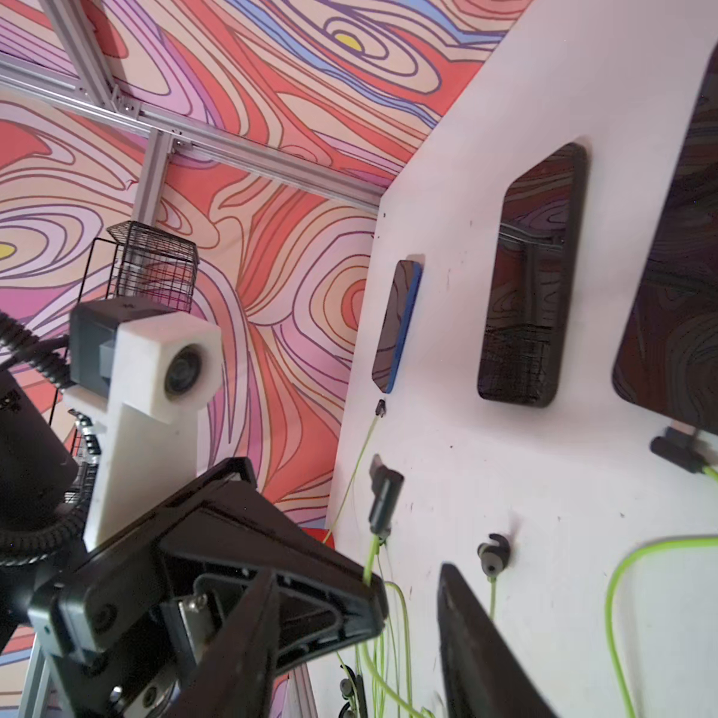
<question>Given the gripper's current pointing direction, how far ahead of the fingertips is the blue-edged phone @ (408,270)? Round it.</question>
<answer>That'd be 40 centimetres.</answer>
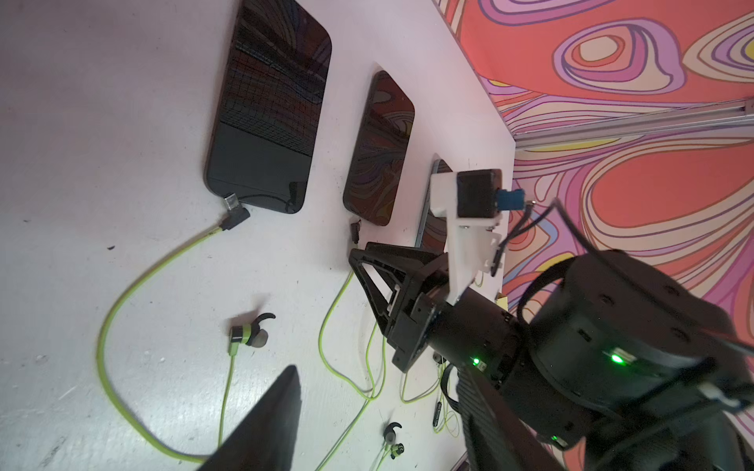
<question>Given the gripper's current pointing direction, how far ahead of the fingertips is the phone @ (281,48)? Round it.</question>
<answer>That'd be 17 centimetres.</answer>
